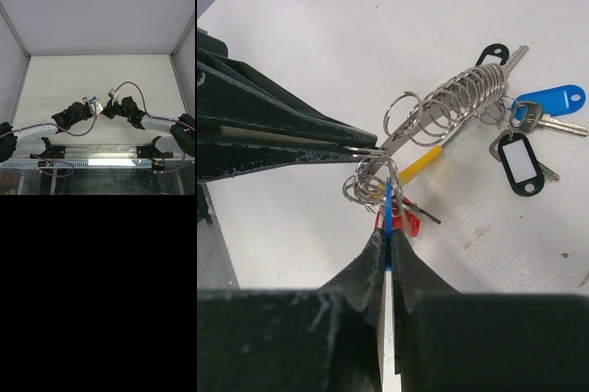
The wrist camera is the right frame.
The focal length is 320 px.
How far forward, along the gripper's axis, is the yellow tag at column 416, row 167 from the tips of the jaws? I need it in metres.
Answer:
That'd be 0.086 m.
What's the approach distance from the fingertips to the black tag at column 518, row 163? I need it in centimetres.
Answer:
Looks like 7.9 cm.
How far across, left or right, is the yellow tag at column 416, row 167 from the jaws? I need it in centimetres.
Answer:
Should be 1.9 cm to the right.
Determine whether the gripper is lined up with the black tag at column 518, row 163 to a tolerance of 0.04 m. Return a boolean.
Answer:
False
